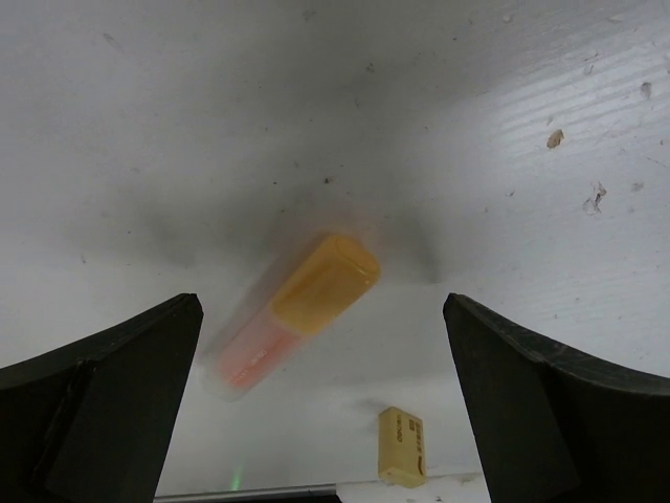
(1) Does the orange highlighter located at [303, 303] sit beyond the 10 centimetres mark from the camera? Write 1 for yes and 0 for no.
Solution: 1
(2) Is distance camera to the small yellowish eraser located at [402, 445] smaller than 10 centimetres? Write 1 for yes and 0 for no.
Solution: 0
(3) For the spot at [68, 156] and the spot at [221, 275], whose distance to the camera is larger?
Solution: spot at [221, 275]
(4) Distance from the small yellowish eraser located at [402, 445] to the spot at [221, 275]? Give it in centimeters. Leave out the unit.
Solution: 12.1
